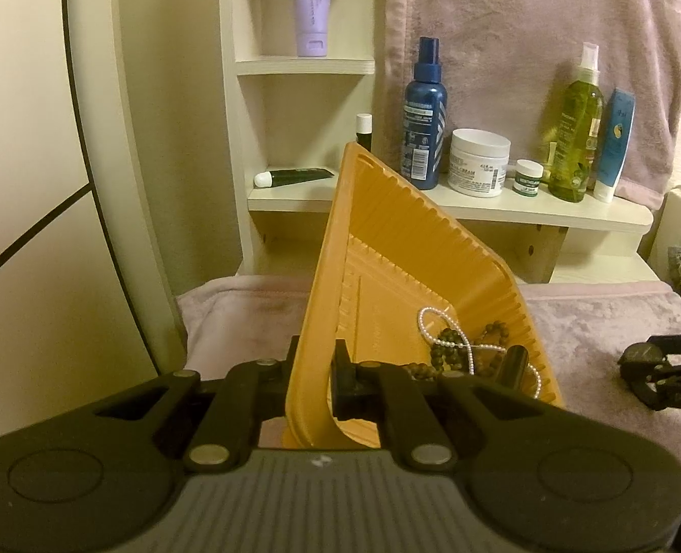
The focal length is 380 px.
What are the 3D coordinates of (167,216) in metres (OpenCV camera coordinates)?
(-0.238, -0.081, 0.478)

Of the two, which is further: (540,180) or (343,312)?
(540,180)

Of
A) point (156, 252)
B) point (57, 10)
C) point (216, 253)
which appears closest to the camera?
point (57, 10)

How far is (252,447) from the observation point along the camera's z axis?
6.3cm

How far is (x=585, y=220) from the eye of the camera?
34.3 cm

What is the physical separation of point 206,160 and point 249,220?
13.5 cm

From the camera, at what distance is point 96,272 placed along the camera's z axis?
415 mm

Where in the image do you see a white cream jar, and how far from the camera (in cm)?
[478,161], 34.0 cm

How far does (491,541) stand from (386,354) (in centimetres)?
21.3

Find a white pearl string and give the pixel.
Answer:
(432, 318)

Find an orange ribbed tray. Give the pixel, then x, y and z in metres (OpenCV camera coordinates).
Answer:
(382,237), at (0.037, -0.035, 0.337)

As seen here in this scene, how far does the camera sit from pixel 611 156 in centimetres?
35.1

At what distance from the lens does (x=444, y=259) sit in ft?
1.156

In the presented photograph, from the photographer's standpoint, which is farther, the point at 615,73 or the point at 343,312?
the point at 615,73

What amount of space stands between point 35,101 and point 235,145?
0.230 m

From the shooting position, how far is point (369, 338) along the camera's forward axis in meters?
0.252

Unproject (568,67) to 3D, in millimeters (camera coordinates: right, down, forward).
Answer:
(260, -227, 318)

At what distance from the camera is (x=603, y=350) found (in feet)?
1.024

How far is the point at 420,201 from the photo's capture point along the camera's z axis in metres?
0.323

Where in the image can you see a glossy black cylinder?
[514,364]

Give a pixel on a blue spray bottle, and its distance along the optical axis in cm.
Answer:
(425, 110), 32.3 cm

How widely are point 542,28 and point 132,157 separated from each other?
0.492 metres
